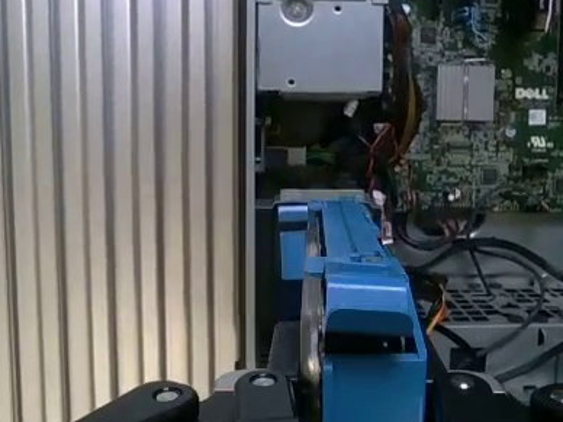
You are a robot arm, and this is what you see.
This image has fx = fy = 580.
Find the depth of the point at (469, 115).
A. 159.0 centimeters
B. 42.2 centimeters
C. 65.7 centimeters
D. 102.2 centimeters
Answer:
B
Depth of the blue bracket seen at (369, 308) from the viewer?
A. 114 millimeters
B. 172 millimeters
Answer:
A
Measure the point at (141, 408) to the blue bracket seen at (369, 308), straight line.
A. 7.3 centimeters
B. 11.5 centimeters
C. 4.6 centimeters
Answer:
C
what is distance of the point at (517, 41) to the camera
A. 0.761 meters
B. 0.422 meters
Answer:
B
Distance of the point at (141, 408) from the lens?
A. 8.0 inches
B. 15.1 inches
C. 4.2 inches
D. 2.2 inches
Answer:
C
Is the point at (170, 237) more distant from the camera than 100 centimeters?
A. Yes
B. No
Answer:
B
